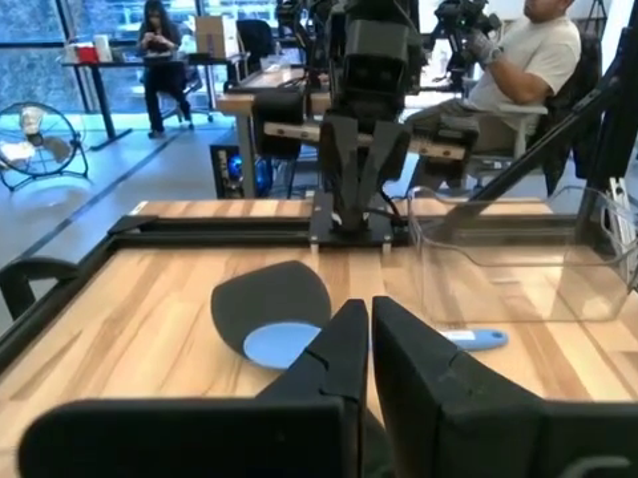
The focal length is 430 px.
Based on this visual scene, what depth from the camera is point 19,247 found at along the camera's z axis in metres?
2.518

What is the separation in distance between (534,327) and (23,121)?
4045mm

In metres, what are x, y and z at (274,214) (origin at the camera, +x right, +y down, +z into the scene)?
(-0.078, -0.043, 0.764)

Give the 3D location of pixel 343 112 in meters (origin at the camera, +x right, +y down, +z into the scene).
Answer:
(0.020, -0.104, 0.352)

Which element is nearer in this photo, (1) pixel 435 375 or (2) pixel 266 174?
(1) pixel 435 375

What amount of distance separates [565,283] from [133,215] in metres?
0.646

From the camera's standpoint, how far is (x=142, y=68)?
3.904m

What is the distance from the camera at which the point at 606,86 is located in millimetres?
535

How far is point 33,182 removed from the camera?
11.278 ft

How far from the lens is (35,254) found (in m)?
2.432

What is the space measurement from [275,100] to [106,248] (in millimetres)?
432

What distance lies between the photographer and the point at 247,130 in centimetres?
186.2

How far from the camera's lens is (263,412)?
36 mm

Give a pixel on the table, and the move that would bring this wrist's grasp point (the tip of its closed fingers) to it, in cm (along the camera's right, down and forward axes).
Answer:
[356,279], offset (3.8, 3.4, 46.8)

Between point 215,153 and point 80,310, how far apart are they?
2.041m

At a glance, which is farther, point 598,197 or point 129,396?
point 598,197

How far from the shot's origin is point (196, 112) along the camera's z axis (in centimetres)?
430.0

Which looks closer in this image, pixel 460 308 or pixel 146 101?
pixel 460 308
